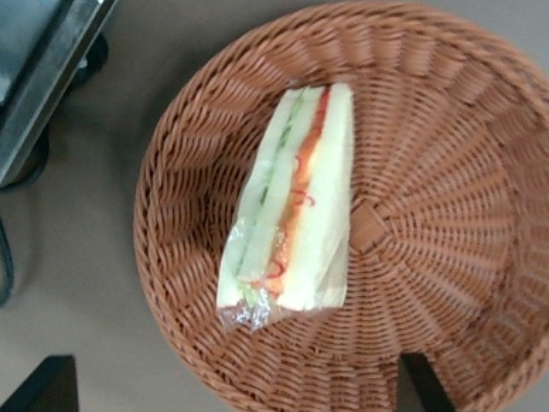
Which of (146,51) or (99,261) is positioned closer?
(146,51)

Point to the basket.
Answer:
(367,218)

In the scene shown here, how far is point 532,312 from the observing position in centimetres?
35.8

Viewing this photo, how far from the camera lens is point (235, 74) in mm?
331

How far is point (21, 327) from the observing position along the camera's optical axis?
452mm

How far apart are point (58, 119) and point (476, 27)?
292 mm

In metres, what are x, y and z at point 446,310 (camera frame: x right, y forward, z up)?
(0.124, 0.390, -0.075)

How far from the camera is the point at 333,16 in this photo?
0.311 m

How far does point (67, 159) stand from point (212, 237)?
122mm

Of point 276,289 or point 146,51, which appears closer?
point 276,289

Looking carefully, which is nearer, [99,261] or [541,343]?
[541,343]

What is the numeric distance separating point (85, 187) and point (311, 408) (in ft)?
0.753

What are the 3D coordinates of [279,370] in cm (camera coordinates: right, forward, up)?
(0.4, 40.5, -11.9)

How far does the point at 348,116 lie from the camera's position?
33.4cm

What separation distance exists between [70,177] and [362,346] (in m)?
0.250

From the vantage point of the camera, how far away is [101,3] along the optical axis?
0.302 m

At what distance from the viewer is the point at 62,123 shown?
0.404m

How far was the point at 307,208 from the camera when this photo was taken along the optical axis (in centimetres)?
30.1
